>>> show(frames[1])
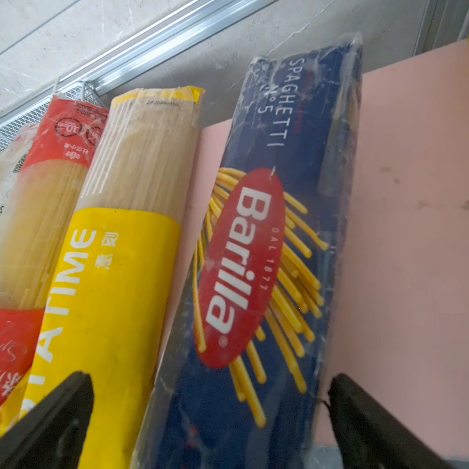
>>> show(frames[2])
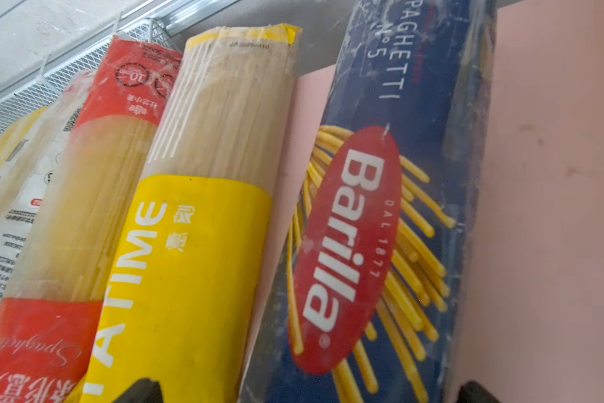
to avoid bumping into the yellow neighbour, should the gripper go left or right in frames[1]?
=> Right.
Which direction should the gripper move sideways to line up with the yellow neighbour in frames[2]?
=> Left.
